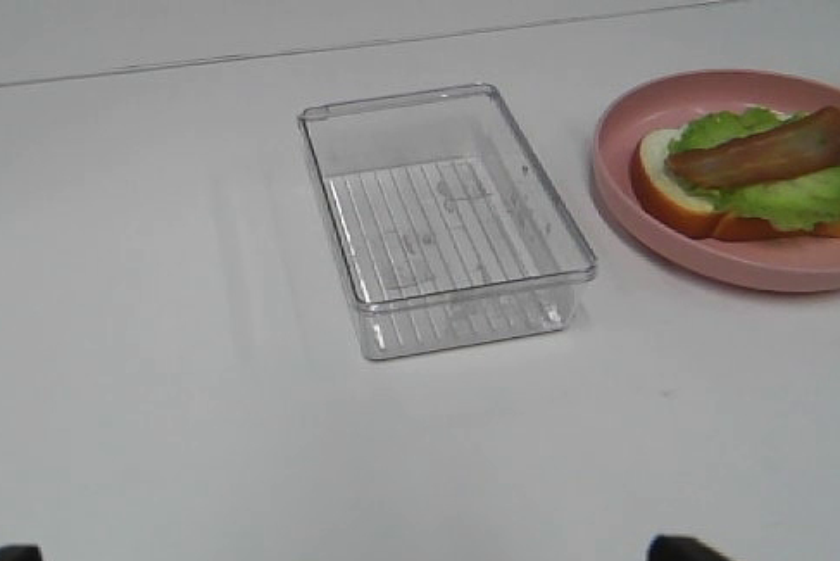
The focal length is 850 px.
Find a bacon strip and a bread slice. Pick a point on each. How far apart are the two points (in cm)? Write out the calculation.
Bacon strip: at (823, 138), depth ≈ 53.2 cm
Bread slice: at (689, 214), depth ≈ 52.1 cm
Difference in the image plane ≈ 9.9 cm
Depth difference = 53.2 - 52.1 = 1.1 cm
Distance = √(difference in the image plane² + depth difference²) = √(9.9² + 1.1²) = 10.0 cm
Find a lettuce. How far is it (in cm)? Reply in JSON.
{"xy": [808, 199], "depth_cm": 51.8}
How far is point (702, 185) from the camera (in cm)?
52.1
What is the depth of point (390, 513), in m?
0.412
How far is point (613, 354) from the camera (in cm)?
47.7
